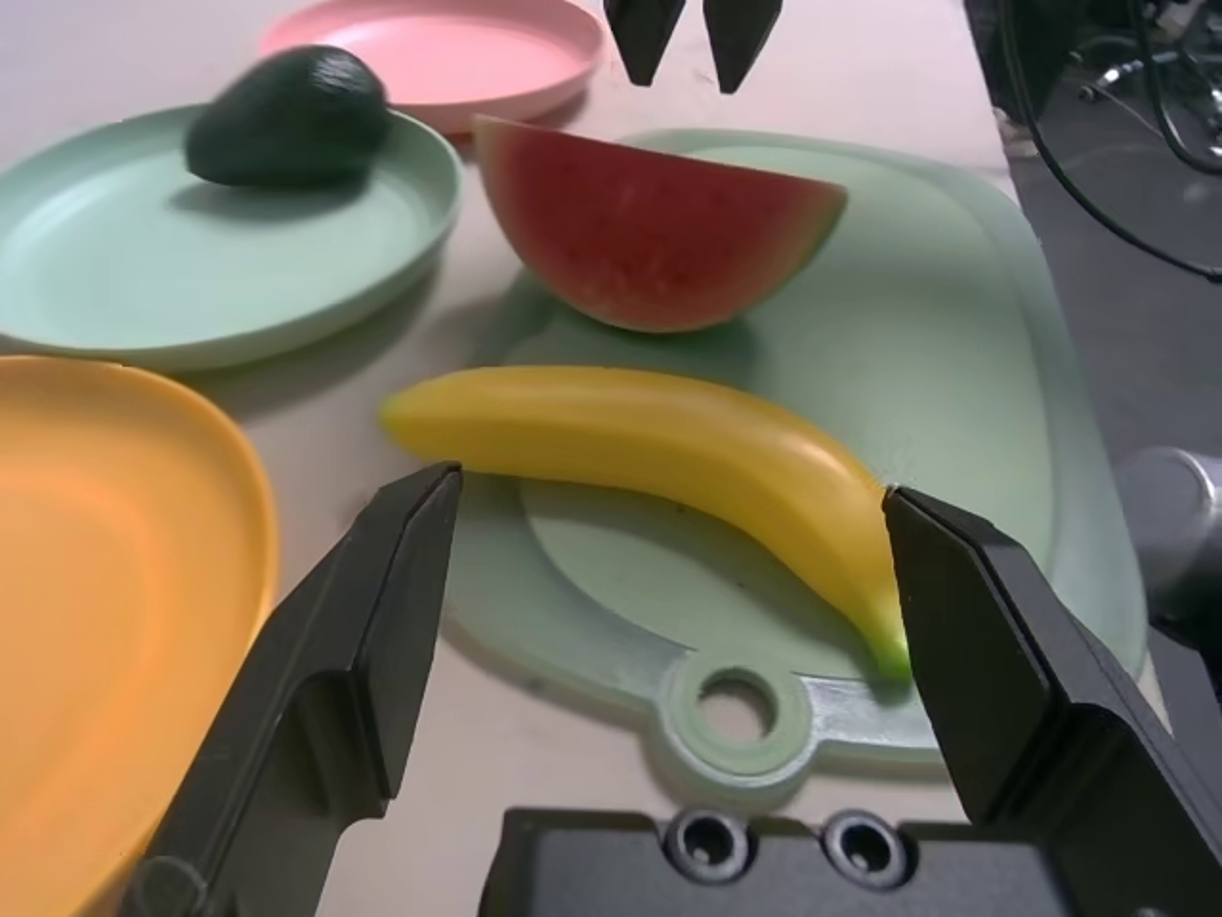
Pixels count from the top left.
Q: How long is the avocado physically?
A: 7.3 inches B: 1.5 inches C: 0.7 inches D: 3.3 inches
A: D
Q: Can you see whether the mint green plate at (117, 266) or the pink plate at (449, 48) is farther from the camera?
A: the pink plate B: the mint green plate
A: A
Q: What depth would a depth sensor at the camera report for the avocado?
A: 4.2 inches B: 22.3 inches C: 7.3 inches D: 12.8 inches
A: D
